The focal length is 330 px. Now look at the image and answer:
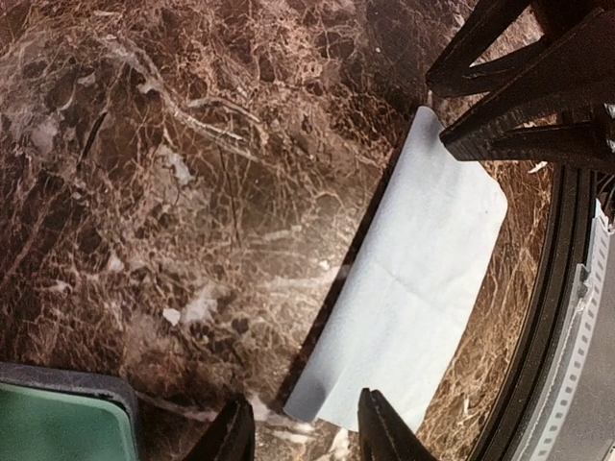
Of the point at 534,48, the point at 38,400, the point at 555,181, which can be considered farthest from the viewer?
the point at 555,181

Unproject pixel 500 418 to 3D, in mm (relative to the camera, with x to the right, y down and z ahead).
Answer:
(121, 112, 151)

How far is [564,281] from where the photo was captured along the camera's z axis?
7.00 inches

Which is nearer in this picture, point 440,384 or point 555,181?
point 440,384

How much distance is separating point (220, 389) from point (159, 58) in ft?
0.39

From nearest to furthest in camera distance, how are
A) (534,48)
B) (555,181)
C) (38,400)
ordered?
1. (38,400)
2. (534,48)
3. (555,181)

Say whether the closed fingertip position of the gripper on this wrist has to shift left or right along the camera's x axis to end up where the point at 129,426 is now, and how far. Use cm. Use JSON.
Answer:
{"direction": "left", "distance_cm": 5.2}

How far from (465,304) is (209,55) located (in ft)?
0.50

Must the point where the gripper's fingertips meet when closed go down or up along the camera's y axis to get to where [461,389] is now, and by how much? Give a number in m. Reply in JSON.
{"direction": "down", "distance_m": 0.025}

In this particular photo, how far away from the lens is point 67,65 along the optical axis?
3.46 inches

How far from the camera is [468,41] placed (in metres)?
0.10

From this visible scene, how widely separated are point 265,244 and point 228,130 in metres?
0.04

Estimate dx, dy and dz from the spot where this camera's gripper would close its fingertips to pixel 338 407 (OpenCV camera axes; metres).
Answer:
(0.013, 0.013, 0.021)

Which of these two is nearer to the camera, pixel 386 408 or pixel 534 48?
pixel 386 408

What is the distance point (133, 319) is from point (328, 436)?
0.284 ft

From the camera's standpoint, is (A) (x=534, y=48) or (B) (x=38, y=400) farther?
(A) (x=534, y=48)

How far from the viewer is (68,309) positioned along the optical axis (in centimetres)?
8.7

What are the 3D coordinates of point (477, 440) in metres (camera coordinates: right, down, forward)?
(0.102, 0.120, 0.144)

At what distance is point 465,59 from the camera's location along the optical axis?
0.357 feet

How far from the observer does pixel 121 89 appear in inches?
3.74

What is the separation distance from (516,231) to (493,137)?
0.287 feet

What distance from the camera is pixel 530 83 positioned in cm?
7.3

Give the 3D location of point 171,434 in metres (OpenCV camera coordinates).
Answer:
(-0.045, 0.071, 0.095)

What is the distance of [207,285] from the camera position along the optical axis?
0.338 ft

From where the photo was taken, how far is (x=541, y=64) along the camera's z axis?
69 mm

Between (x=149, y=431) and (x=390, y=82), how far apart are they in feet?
0.56

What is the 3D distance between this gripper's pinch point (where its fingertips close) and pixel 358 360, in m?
0.03
